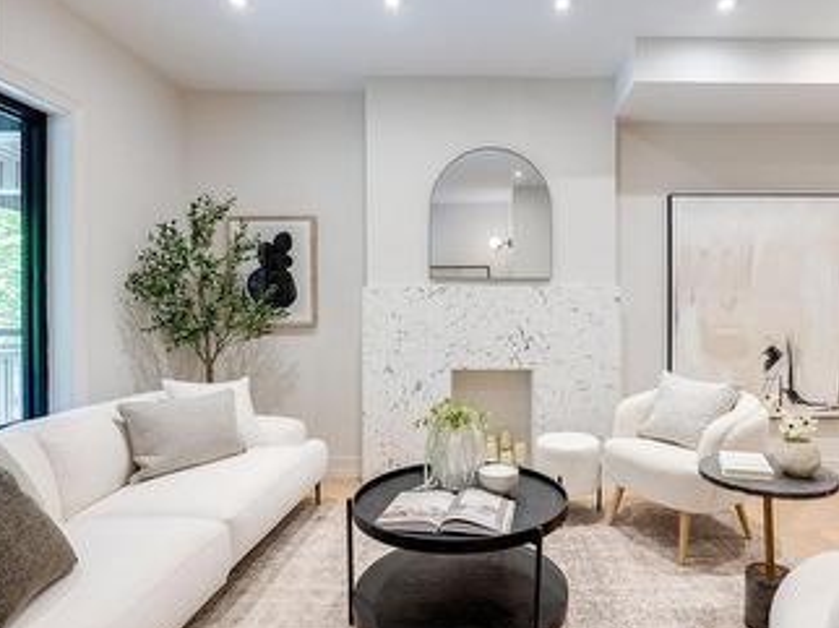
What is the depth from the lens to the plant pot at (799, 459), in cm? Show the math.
Opposite edges: (772, 459), (822, 459)
Physical size across the view ≈ 19.3 cm
Size in the image = 822 − 772 = 50 px
Focal length ≈ 560 px
Depth = focal length × physical size ÷ size in the image = 560 × 19.3 ÷ 50 = 216.2 cm
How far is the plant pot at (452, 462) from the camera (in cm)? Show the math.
Opposite edges: (455, 427), (455, 491)
Physical size across the view ≈ 26.7 cm
Size in the image = 491 − 427 = 64 px
Depth = focal length × physical size ÷ size in the image = 560 × 26.7 ÷ 64 = 233.6 cm
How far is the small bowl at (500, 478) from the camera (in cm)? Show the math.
Opposite edges: (477, 478), (519, 478)
Physical size across the view ≈ 17.0 cm
Size in the image = 519 − 477 = 42 px
Depth = focal length × physical size ÷ size in the image = 560 × 17.0 ÷ 42 = 226.7 cm
